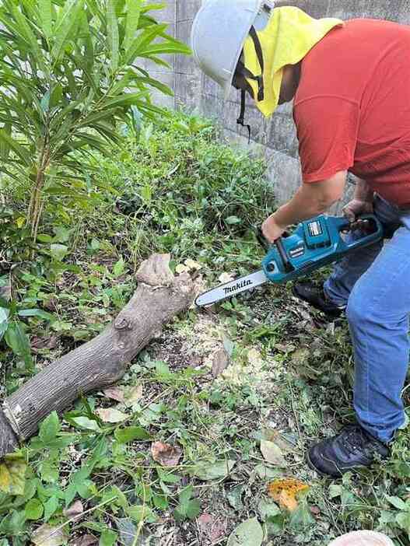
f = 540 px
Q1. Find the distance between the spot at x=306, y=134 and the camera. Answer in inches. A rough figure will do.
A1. 63

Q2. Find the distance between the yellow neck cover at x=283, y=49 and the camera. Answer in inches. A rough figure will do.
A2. 62

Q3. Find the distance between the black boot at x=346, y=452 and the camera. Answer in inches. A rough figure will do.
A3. 70

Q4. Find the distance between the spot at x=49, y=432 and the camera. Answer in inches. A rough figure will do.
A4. 62

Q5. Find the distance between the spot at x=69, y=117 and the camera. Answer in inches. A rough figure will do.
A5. 76

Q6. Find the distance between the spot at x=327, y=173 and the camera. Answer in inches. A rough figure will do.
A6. 63

